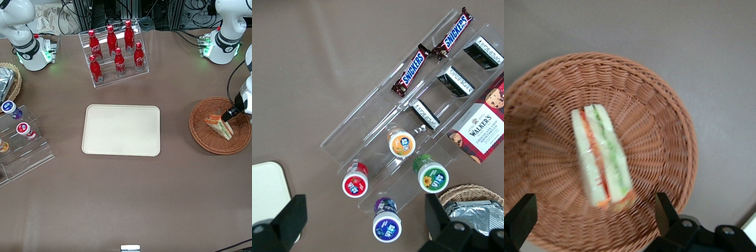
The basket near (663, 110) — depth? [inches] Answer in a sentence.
The camera is 11.7 inches from the basket near (663, 110).
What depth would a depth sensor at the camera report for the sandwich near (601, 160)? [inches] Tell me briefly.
Maybe 8.9 inches.
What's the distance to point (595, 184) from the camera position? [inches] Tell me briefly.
Maybe 8.3 inches.
